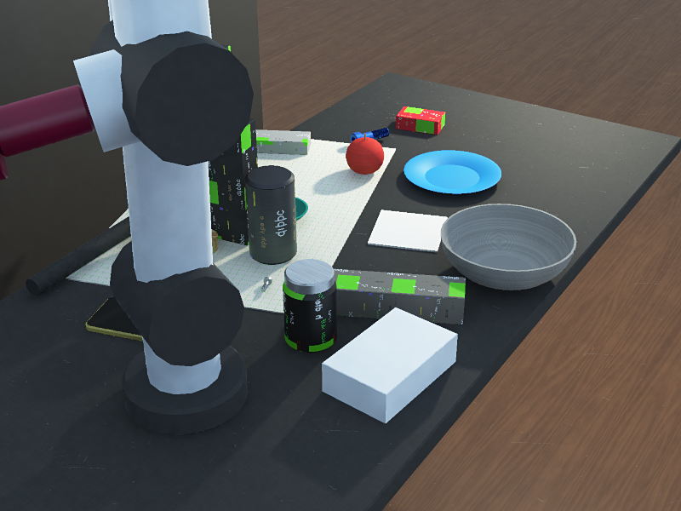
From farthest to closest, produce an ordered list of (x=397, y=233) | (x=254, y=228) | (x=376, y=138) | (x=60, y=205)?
(x=60, y=205), (x=376, y=138), (x=397, y=233), (x=254, y=228)

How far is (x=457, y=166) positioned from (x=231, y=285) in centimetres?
68.8

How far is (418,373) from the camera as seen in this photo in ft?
3.515

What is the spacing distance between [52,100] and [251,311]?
0.496m

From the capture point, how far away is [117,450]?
1.016m

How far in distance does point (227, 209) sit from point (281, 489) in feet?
1.622

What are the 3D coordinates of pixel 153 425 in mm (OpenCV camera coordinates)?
(-198, 180, 1030)

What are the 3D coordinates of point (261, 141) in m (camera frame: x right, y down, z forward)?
(-0.131, -0.189, 1.615)

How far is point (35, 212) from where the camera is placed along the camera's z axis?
171.5cm

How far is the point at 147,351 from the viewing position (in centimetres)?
102.8

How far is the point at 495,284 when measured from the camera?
1226 millimetres

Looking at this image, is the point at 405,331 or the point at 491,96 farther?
the point at 491,96

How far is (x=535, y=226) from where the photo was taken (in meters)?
1.342

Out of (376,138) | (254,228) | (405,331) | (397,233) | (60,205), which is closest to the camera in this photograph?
(405,331)

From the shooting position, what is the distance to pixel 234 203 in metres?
1.339

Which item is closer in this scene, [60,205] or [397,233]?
[397,233]

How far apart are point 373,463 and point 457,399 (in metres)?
0.141

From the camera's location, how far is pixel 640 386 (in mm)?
2371

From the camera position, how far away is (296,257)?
1340 mm

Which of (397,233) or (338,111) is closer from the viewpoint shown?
(397,233)

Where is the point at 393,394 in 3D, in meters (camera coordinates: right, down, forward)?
(0.057, 0.149, 1.040)

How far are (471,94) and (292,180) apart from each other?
2.240ft

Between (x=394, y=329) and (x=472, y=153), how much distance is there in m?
0.551
